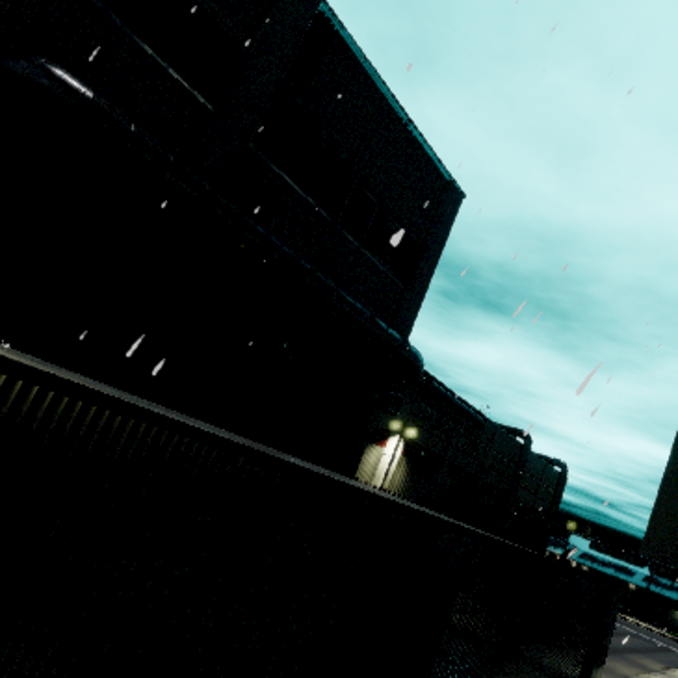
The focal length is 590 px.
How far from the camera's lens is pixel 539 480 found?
7052 centimetres

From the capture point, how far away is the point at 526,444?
205 ft

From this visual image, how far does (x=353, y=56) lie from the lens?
15407 mm

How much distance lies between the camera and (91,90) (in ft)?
33.2

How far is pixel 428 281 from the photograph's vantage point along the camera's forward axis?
748 inches

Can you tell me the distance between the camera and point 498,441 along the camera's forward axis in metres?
60.7
